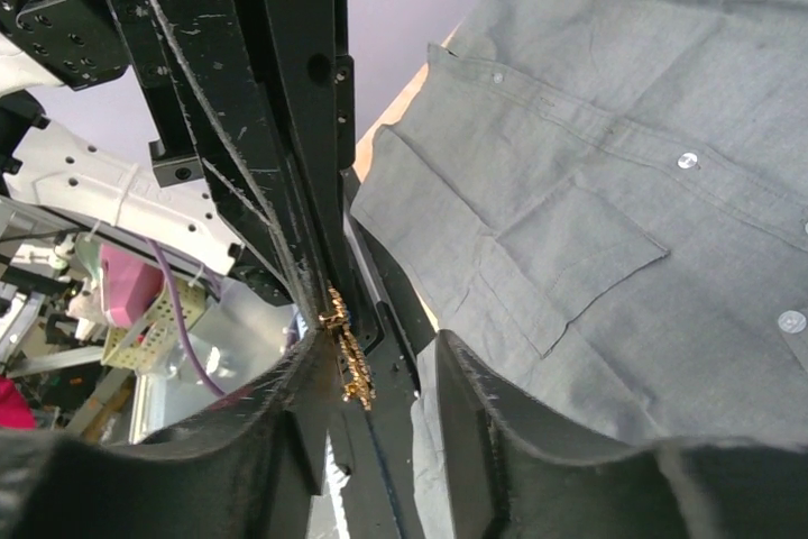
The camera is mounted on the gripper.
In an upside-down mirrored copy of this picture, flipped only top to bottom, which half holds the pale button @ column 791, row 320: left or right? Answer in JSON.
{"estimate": "right"}
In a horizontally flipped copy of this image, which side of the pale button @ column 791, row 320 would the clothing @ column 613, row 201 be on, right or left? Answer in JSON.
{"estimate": "right"}
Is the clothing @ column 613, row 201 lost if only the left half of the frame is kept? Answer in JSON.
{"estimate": "yes"}
